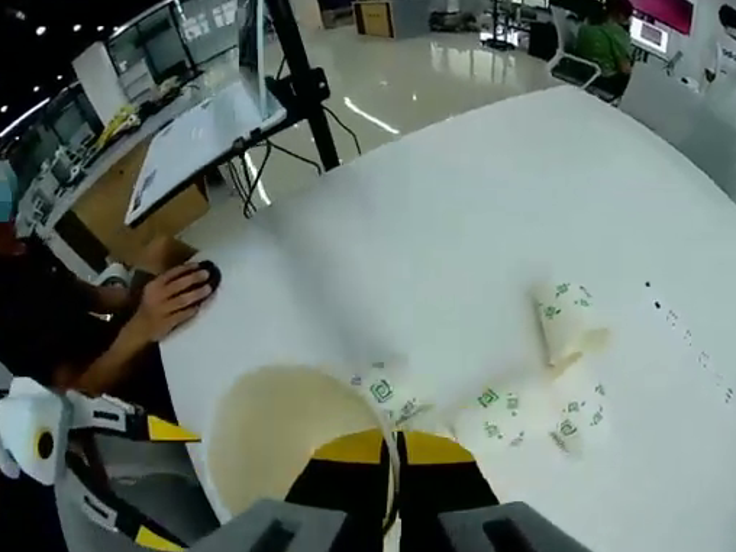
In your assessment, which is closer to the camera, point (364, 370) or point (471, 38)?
point (364, 370)

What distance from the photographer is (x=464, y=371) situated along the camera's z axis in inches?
11.40

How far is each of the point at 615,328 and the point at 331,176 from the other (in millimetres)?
485

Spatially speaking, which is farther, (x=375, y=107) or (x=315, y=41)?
(x=315, y=41)

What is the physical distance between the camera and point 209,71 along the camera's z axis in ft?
13.280

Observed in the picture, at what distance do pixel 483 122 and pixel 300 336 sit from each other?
53.7 cm

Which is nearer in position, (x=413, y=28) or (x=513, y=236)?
(x=513, y=236)

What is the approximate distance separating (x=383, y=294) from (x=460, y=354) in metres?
0.113

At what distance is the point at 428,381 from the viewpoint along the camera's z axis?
291 mm

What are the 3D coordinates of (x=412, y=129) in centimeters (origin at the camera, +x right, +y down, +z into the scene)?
(29.3, -102.3, 193.8)

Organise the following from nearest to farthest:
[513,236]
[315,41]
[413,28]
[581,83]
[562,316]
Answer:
[562,316] < [513,236] < [581,83] < [413,28] < [315,41]

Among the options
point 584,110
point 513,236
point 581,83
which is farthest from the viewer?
point 581,83

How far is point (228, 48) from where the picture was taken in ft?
13.230

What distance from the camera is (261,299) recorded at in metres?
0.383

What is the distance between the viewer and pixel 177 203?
60.42 inches

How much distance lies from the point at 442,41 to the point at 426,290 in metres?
4.527

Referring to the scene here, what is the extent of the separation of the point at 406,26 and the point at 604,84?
3.256 meters

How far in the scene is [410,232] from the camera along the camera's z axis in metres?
0.402

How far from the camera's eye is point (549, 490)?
0.201 metres

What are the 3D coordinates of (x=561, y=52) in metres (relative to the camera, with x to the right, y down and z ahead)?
(1.179, -1.437, 1.244)

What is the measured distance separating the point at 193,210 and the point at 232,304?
1.618 m

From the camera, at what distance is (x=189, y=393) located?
0.325m

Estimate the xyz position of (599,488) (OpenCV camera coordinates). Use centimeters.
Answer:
(22.9, 21.7, 18.4)
